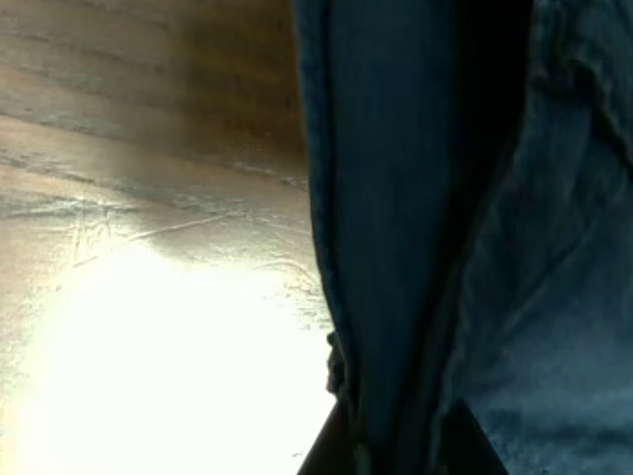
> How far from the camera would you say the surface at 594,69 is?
132 millimetres or so.
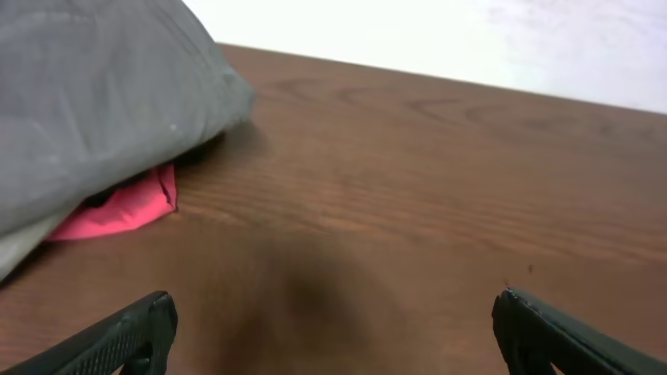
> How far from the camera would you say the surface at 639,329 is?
318 millimetres or so.
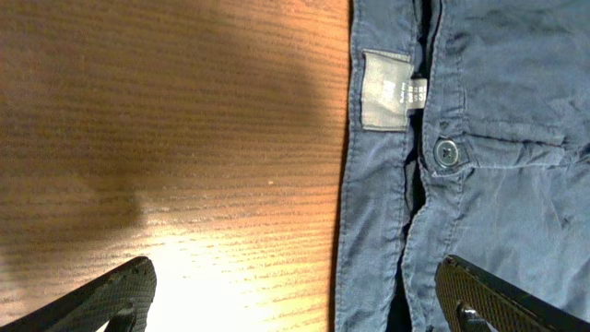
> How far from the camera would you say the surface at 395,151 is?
174 millimetres or so.
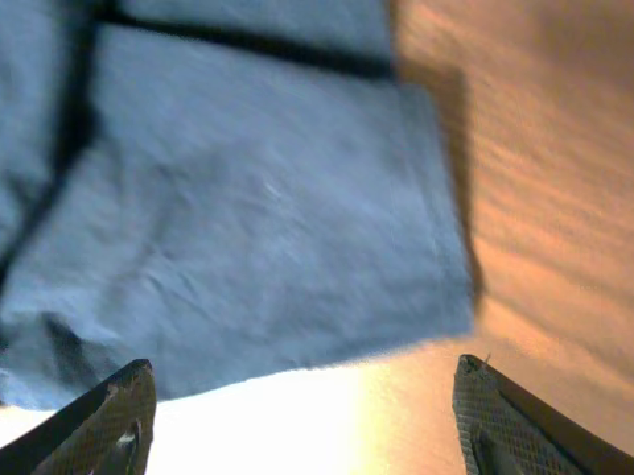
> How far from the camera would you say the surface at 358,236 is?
214 millimetres or so.
